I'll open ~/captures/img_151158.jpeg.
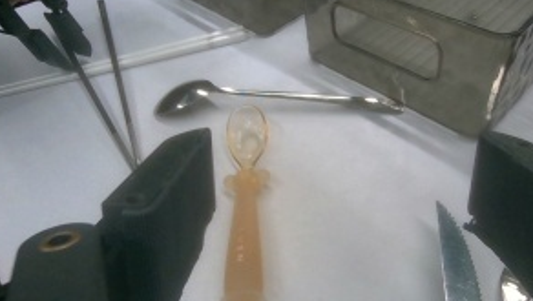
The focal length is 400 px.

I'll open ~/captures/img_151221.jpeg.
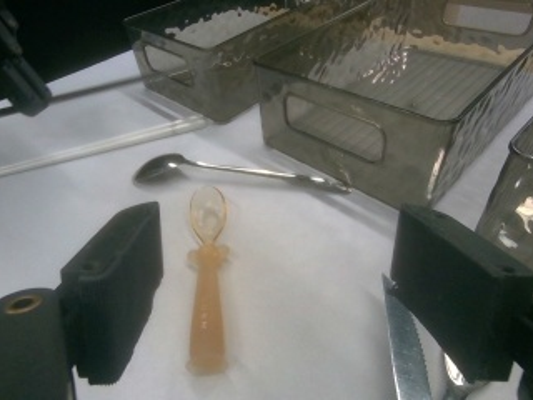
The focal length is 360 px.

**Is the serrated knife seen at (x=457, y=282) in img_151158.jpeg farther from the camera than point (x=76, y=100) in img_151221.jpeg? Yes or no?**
No.

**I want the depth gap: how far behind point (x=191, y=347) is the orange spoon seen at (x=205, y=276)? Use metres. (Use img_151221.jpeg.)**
Around 0.038 m.

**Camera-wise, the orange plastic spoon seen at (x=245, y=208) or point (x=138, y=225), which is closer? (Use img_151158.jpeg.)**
Point (x=138, y=225).

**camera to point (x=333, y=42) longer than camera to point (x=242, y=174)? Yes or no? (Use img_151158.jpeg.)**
Yes.

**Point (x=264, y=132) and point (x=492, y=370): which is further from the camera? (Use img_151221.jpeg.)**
Point (x=264, y=132).

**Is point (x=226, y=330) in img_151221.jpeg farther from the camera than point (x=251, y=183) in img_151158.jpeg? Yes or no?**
No.

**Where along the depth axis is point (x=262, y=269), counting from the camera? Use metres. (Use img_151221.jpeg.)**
Around 0.231 m.

